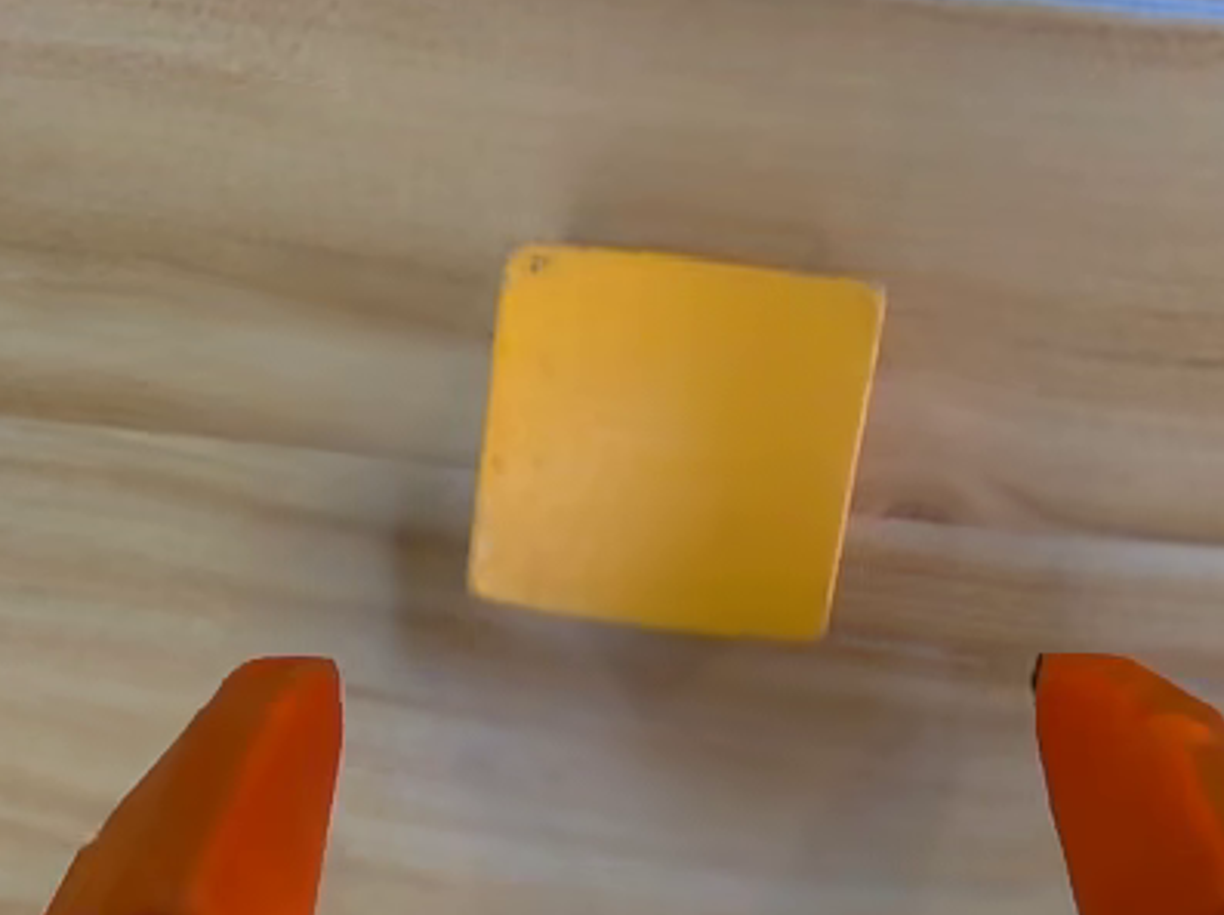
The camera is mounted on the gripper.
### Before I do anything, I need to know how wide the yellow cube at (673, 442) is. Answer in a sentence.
Width-wise, the yellow cube at (673, 442) comes in at 3.9cm.

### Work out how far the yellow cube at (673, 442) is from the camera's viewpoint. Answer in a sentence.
Along the camera's viewing axis, the yellow cube at (673, 442) is 12.5cm out.

